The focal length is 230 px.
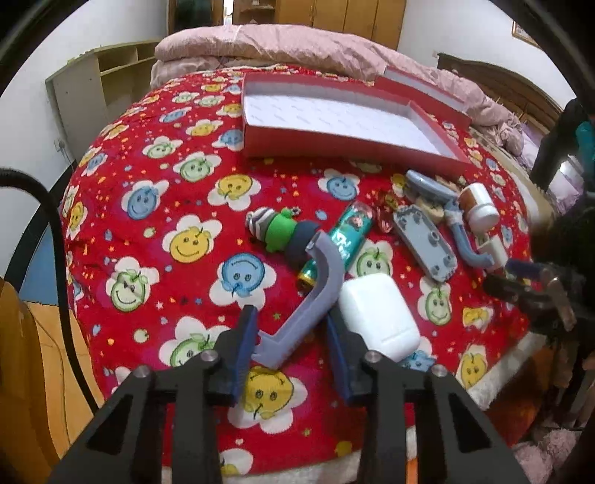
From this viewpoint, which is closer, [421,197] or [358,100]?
[421,197]

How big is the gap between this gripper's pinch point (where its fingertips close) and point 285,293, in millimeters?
12

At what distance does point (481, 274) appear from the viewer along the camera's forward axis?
162mm

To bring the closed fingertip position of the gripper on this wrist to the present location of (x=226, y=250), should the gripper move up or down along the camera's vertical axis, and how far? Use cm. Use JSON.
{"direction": "up", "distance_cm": 3.7}

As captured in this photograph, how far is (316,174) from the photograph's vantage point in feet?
0.62

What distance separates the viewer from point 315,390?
0.10 metres

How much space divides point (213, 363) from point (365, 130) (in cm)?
28.6

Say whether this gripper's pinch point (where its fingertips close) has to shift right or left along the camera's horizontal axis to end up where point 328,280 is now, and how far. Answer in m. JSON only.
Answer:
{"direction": "right", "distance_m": 0.020}

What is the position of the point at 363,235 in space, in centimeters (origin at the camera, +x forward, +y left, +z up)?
(15.1, -5.2, 1.3)

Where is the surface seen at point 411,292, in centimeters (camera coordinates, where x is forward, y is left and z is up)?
(14.2, -8.6, -2.6)

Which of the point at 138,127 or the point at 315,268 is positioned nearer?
the point at 315,268

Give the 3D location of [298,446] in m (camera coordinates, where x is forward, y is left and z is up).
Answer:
(0.079, -0.005, -0.091)

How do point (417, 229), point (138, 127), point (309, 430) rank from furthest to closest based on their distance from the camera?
point (138, 127)
point (417, 229)
point (309, 430)

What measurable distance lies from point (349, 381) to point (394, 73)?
80.1cm

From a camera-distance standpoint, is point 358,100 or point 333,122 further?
point 358,100

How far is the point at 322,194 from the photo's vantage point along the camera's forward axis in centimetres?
17.6

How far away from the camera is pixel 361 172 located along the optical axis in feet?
0.65

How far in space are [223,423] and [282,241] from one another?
10.8cm

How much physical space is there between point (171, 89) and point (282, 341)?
0.49m

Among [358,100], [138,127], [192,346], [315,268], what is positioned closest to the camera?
[192,346]

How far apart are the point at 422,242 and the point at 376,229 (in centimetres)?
4.3

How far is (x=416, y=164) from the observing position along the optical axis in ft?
0.68

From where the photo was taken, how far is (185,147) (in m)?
0.19

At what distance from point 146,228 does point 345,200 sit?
0.15 m

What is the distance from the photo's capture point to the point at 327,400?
96 millimetres

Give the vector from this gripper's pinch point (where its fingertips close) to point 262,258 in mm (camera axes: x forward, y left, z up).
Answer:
(13, 16, 33)

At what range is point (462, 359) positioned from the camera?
106 millimetres
